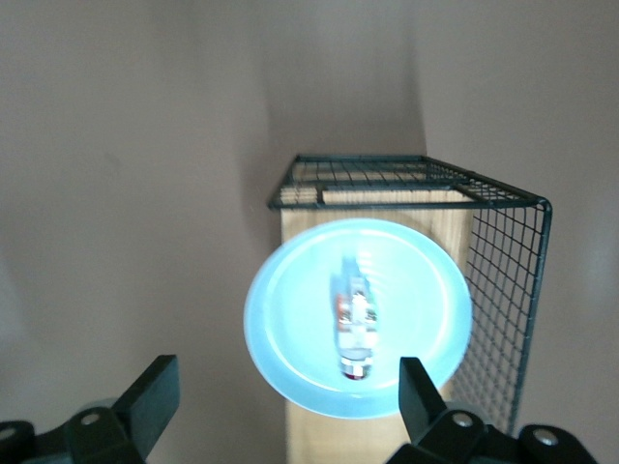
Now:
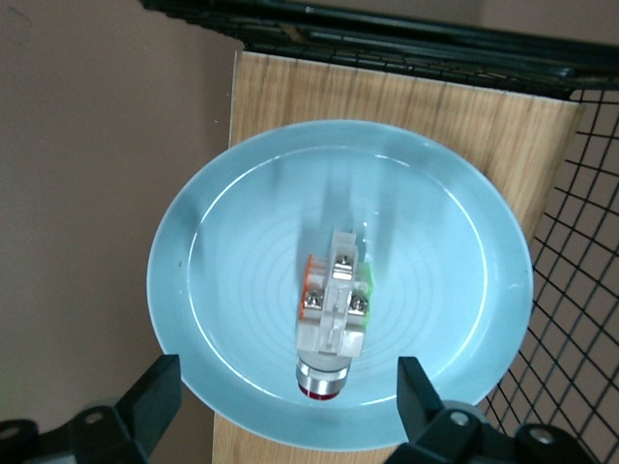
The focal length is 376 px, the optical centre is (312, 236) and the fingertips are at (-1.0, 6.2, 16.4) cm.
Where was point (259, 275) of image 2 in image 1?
[309, 309]
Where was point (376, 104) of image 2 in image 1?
[362, 211]
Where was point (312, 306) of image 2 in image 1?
[345, 322]
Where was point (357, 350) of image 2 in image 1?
[374, 343]
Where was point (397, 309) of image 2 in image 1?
[394, 317]
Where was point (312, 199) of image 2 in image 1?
[335, 262]
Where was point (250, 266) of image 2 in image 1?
[303, 305]
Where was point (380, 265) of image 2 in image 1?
[379, 292]
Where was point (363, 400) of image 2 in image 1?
[384, 377]
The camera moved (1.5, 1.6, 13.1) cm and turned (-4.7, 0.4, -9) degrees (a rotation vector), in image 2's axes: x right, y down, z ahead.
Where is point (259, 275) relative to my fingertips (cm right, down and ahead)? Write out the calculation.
Same point in image 1: (309, 309)
Lens distortion: small
With the camera's turn undone = (309, 309) rotated by (4.7, -0.4, 9) degrees = (298, 276)
Disparity in x = 298 - 259 = 39 px
Pixels from centre = 298 - 312 = -14 px
Depth = (focal length * move right - pixels from centre * move ahead) / disparity = (376 * 1.5 - (-14) * 13.1) / 39 = (564 - (-183.4)) / 39 = 747.4 / 39 = 19.2 cm
Right of the camera = (x - centre x) * depth / focal length = (259 - 312) * 19.2 / 376 = -2.7 cm
Down from the camera = (y - centre y) * depth / focal length = (275 - 236) * 19.2 / 376 = 2.0 cm
From the fingertips = (right, down, depth) - fingertips = (-2.7, 2.0, 19.2) - (-1.0, 6.2, 16.4) = (-1.7, -4.2, 2.8) cm
Between the fingers? no
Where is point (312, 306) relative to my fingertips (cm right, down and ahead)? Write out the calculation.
Same point in image 1: (345, 322)
Lens distortion: small
With the camera's turn undone = (345, 322) rotated by (4.7, -0.4, 9) degrees = (331, 294)
Disparity in x = 331 - 312 = 19 px
Pixels from centre = 331 - 312 = 19 px
Depth = (focal length * move right - pixels from centre * move ahead) / disparity = (376 * 1.5 - 19 * 13.1) / 19 = (564 - 248.9) / 19 = 315.1 / 19 = 16.6 cm
Right of the camera = (x - centre x) * depth / focal length = (312 - 312) * 16.6 / 376 = 0.0 cm
Down from the camera = (y - centre y) * depth / focal length = (306 - 236) * 16.6 / 376 = 3.1 cm
From the fingertips = (right, down, depth) - fingertips = (0.0, 3.1, 16.6) - (-1.0, 6.2, 16.4) = (1.0, -3.1, 0.2) cm
Between the fingers? no
